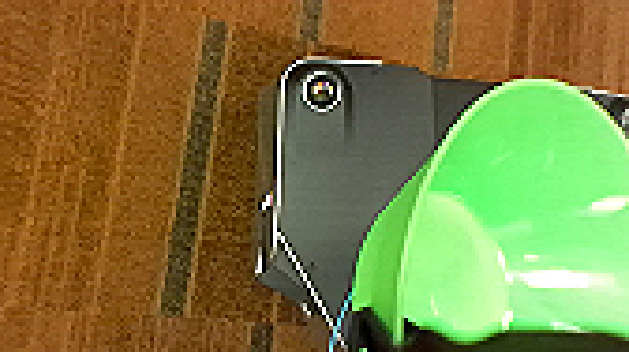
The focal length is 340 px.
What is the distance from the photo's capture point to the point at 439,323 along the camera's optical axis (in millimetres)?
170

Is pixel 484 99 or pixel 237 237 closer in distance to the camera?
pixel 484 99

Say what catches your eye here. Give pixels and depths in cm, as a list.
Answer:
- bright green bowl [526, 215]: 18.1 cm

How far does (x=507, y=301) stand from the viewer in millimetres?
178

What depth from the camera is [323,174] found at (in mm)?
443

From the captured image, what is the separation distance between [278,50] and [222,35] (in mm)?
122

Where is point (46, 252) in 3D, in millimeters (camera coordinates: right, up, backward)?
(-508, -146, -645)

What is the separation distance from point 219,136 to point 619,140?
2.157ft

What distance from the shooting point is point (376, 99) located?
1.536ft

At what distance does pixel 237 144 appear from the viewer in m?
0.721

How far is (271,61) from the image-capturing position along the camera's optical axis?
74.2 centimetres

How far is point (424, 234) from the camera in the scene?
17.1 centimetres

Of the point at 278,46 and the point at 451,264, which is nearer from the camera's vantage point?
the point at 451,264

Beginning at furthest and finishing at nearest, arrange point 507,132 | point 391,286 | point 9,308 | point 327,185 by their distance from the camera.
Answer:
point 9,308 → point 327,185 → point 507,132 → point 391,286

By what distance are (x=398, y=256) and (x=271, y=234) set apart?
1.106 feet

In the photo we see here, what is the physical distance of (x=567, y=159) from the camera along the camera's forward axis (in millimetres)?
168

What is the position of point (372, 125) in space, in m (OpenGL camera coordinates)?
(0.079, 0.069, -0.462)

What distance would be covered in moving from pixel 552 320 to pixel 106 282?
2.405 feet
